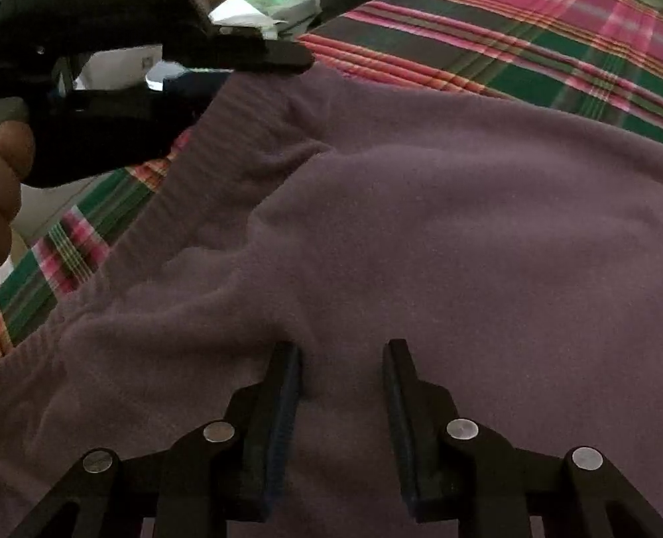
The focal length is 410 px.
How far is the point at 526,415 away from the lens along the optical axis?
0.338ft

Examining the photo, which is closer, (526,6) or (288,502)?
(288,502)

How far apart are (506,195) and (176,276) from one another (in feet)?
0.418

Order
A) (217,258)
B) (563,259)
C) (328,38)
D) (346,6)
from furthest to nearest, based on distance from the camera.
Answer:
1. (346,6)
2. (328,38)
3. (217,258)
4. (563,259)

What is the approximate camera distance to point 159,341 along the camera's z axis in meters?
0.128

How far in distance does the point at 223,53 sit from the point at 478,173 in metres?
0.111

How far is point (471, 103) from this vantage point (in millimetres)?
170

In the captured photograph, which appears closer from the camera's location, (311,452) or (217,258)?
(311,452)

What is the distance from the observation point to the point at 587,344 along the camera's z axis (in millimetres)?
109

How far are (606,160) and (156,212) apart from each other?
191 mm

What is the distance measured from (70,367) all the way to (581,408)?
174 mm

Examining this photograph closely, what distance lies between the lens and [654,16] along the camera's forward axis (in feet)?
0.808

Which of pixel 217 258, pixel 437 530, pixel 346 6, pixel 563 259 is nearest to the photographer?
pixel 437 530

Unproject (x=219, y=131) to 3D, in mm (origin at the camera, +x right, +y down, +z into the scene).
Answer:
(-48, -57, 161)

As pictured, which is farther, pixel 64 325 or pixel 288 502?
pixel 64 325

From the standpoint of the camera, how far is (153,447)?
0.115 metres

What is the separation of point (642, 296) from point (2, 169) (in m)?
0.219

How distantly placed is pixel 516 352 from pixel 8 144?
175mm

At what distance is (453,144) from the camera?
162 millimetres

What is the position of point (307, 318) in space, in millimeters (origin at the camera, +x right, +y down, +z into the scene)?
(-7, 15, 128)

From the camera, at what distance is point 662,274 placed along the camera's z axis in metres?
0.114

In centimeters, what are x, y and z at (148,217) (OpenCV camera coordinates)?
(-7.4, -2.0, 15.4)

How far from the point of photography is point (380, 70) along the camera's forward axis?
0.224 m
